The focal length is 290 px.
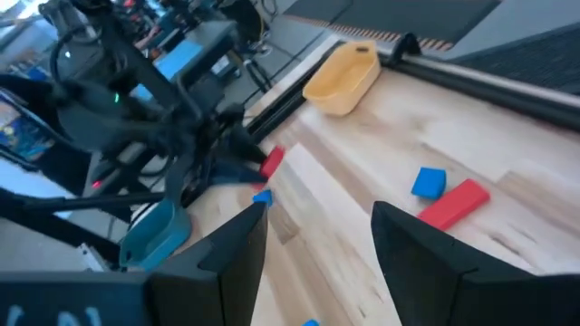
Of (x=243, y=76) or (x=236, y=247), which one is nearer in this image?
(x=236, y=247)

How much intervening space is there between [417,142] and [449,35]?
1.838 meters

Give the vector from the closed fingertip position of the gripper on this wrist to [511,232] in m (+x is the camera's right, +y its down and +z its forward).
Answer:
(0.212, 0.050, 0.189)

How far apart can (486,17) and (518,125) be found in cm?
189.6

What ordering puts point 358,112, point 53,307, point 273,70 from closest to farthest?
point 53,307 < point 358,112 < point 273,70

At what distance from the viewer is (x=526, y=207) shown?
304mm

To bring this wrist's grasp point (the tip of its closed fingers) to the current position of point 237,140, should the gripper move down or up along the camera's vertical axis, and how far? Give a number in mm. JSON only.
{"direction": "up", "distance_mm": 53}

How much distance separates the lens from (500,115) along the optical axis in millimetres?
383

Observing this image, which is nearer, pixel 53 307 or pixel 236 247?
pixel 53 307

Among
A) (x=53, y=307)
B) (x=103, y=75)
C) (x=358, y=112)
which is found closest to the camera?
(x=53, y=307)

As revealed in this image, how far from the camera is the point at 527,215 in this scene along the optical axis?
29.8 centimetres

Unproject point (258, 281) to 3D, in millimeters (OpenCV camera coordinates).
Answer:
(-11, 36, 90)

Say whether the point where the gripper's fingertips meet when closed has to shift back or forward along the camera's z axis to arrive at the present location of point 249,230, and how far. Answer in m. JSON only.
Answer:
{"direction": "back", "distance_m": 0.030}

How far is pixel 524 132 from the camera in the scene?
0.351m

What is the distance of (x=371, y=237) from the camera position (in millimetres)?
384

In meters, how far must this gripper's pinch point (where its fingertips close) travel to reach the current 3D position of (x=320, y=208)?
0.358

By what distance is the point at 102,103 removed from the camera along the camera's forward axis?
0.967 ft

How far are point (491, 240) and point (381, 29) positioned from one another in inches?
96.60

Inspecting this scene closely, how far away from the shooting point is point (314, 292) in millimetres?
380

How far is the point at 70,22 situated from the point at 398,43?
53.7 cm

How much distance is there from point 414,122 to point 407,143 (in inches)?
1.64

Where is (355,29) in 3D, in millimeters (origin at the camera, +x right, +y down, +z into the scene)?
(555, -1242, 2649)

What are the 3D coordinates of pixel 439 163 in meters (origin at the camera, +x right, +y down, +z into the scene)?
(0.195, -0.003, 0.391)

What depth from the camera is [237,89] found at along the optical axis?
10.971 ft

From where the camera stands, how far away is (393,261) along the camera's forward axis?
0.289ft

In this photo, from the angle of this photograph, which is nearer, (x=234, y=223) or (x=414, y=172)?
(x=234, y=223)

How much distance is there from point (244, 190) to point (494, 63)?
2.446 ft
